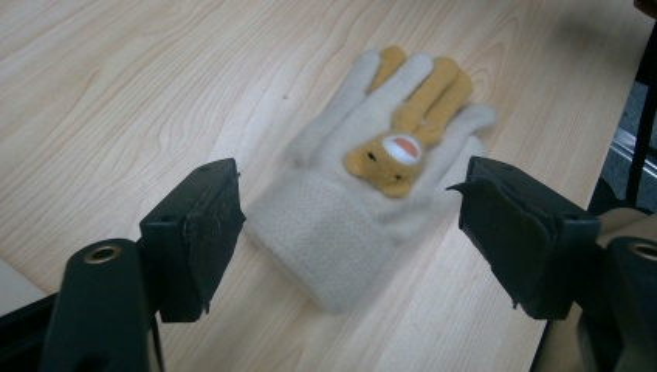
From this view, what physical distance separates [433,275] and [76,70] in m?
0.290

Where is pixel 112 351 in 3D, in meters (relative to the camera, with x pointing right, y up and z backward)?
(-0.031, -0.023, -0.047)

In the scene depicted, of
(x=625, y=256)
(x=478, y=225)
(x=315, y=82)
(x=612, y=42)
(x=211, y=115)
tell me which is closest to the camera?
(x=625, y=256)

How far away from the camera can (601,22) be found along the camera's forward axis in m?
0.326

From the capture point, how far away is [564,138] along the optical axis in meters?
0.271

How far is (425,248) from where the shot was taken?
226mm

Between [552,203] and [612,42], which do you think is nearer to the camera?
[552,203]

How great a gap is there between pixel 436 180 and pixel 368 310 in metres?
0.094

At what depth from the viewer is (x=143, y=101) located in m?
0.239

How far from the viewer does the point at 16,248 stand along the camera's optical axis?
19.5 cm

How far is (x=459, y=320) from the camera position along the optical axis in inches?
8.35

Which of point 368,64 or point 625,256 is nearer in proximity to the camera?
point 625,256

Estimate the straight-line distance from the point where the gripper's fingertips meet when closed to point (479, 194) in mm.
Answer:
41

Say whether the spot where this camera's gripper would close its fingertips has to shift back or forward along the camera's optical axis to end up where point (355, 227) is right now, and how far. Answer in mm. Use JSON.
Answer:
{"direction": "forward", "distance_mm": 76}

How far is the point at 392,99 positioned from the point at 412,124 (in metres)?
0.023

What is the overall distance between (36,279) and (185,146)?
0.371ft

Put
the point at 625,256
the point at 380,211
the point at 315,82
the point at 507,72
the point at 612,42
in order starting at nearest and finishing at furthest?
the point at 625,256 → the point at 380,211 → the point at 315,82 → the point at 507,72 → the point at 612,42

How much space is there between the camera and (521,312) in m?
0.219

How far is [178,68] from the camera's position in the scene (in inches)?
9.96

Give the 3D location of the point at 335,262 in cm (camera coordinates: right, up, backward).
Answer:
(0.4, -4.1, -18.0)

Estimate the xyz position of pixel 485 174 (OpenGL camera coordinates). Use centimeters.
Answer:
(4.4, 0.3, -9.3)

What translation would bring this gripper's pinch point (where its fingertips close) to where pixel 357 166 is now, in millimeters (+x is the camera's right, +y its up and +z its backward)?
(11, 6, -82)

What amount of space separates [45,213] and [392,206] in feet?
0.690

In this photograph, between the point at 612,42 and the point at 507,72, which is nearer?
the point at 507,72

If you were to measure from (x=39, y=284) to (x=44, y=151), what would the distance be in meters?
0.086

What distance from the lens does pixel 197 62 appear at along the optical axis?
257 millimetres

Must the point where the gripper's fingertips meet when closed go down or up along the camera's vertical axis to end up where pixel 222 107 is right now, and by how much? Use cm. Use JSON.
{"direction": "up", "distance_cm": 5.3}
